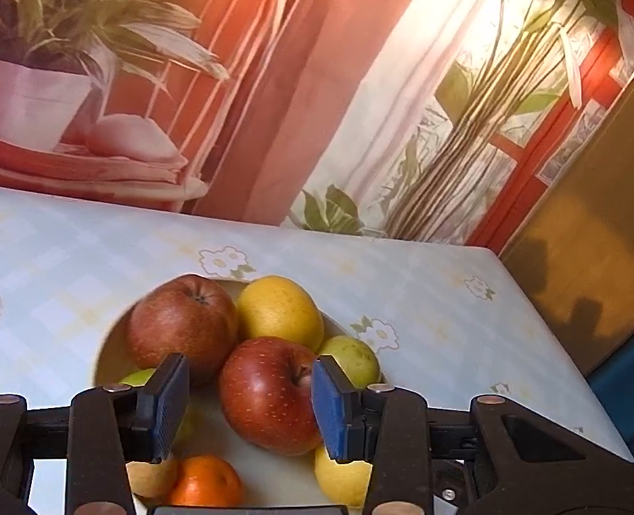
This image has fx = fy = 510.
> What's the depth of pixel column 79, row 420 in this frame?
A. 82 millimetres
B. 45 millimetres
A
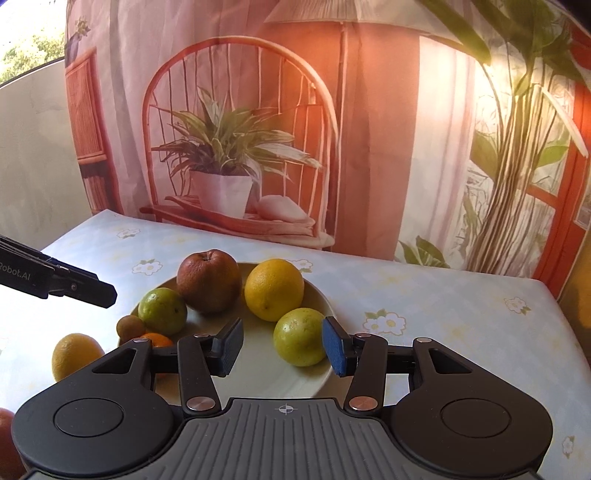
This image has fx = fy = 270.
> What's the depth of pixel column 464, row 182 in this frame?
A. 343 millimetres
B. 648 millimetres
A
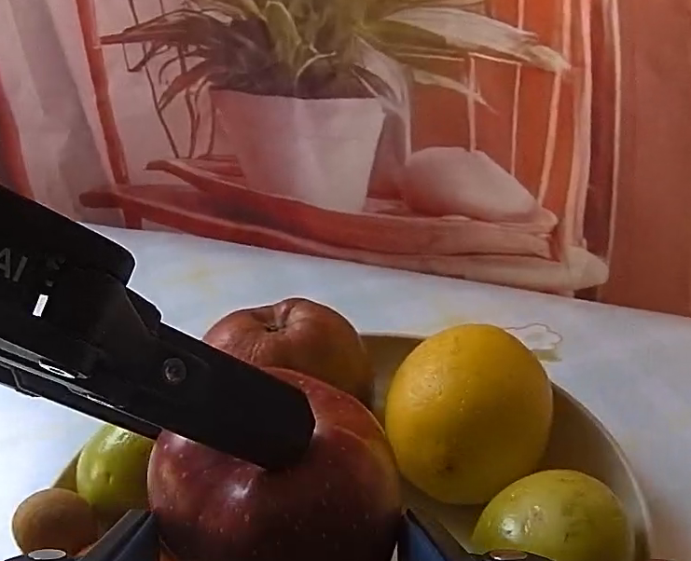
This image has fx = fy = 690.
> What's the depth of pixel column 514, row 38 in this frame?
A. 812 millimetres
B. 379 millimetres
B
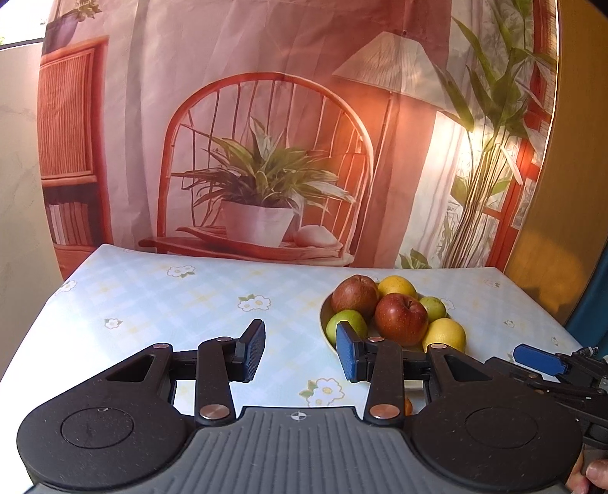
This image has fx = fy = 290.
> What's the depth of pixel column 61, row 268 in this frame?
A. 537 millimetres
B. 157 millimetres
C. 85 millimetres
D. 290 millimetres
A
